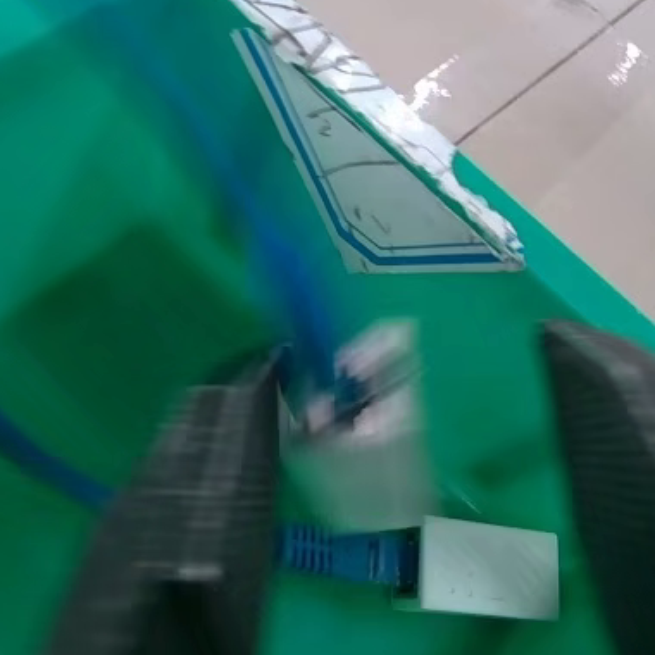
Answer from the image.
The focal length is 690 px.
Prompt: Hey, how wide's the small white block at x=485, y=569? Answer in cm. Answer in a sentence.
Response: The breadth of the small white block at x=485, y=569 is about 2.0 centimeters.

Prompt: Quick one: depth of the small white block at x=485, y=569? Answer in cm. Answer in a sentence.
Response: The distance from the camera to the small white block at x=485, y=569 is 15.8 centimeters.

Prompt: So how far away from us is the white label at x=369, y=181 in this picture? Answer in cm. Answer in a sentence.
Response: The depth of the white label at x=369, y=181 is 14.2 centimeters.

Prompt: Checking: how far is the white label at x=369, y=181 from the small white block at x=485, y=569? Answer in cm. Answer in a sentence.
Response: The real-world distance between the white label at x=369, y=181 and the small white block at x=485, y=569 is approximately 9.2 centimeters.

Prompt: How long do you think the small white block at x=485, y=569 is? Answer in cm. Answer in a sentence.
Response: The true length of the small white block at x=485, y=569, not its pixel size, is 3.2 centimeters.

